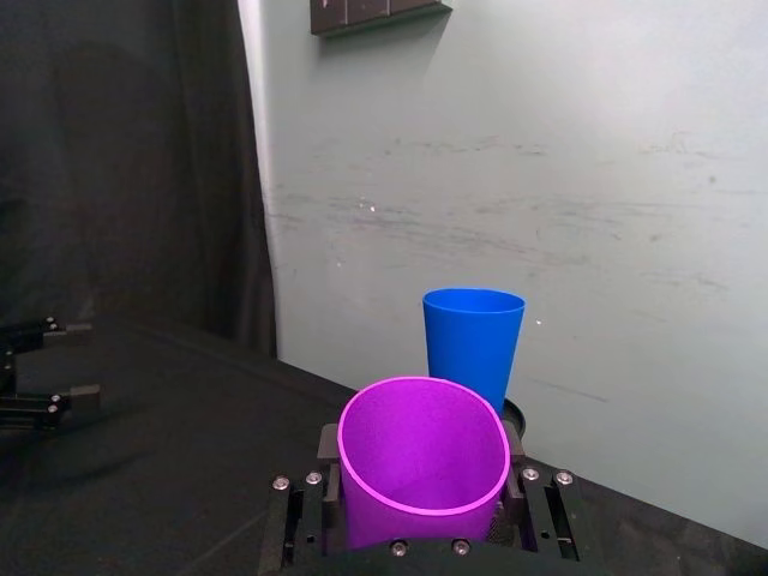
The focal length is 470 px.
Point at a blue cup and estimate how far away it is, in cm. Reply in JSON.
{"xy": [473, 345], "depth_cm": 27.5}
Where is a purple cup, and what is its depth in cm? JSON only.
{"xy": [418, 463], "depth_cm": 17.2}
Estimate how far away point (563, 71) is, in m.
0.61
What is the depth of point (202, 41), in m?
0.88
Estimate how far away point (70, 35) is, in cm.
73.4
